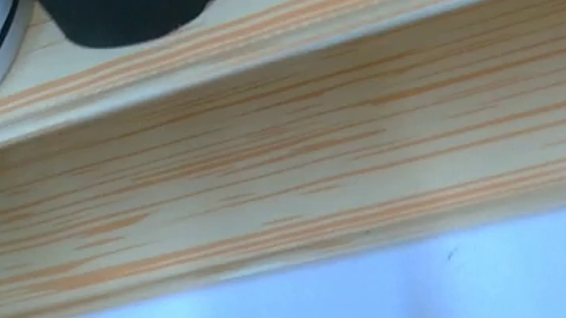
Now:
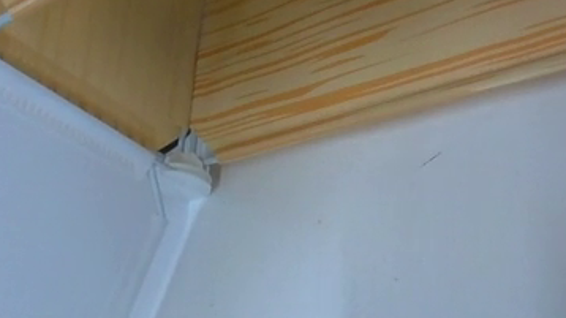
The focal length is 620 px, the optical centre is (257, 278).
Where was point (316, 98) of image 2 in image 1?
[81, 276]
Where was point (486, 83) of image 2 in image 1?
[233, 268]
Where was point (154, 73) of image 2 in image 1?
out of view
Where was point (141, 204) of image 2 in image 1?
out of view
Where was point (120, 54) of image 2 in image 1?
out of view
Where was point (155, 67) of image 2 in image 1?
out of view
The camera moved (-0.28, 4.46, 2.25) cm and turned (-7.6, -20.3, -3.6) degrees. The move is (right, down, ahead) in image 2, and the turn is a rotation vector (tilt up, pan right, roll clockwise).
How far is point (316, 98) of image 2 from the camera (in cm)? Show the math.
Same point in image 1: (81, 276)
Lens distortion: small
Without the rotation = (81, 276) rotated by (7.6, 20.3, 3.6) degrees = (308, 190)
Disparity in y = 190 - 98 = 92 px
Pixels from centre = 190 - 278 = -88 px
Depth = (focal length · move down - pixels from centre · move ahead) / disparity = (620 · 4.46 - (-88) · 2.25) / 92 = (2765.2 - (-198)) / 92 = 2963.2 / 92 = 32.2 cm
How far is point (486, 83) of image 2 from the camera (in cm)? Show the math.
Same point in image 1: (233, 268)
Lens distortion: small
Without the rotation = (233, 268) rotated by (7.6, 20.3, 3.6) degrees = (464, 187)
Disparity in y = 187 - 83 = 104 px
Pixels from centre = 187 - 278 = -91 px
Depth = (focal length · move down - pixels from centre · move ahead) / disparity = (620 · 4.46 - (-91) · 2.25) / 104 = (2765.2 - (-204.75)) / 104 = 2969.95 / 104 = 28.6 cm
